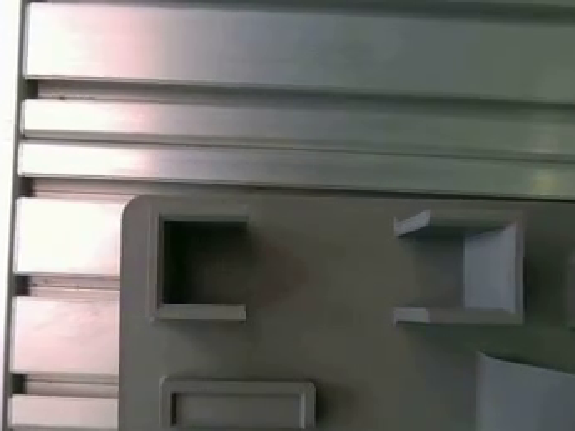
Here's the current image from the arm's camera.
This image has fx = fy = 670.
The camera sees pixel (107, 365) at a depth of 25.6 cm.
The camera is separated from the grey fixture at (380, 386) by 26.1 cm.
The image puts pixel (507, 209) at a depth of 27.6 cm.
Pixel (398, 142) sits 28.1 cm from the camera.
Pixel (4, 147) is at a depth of 26.1 cm.
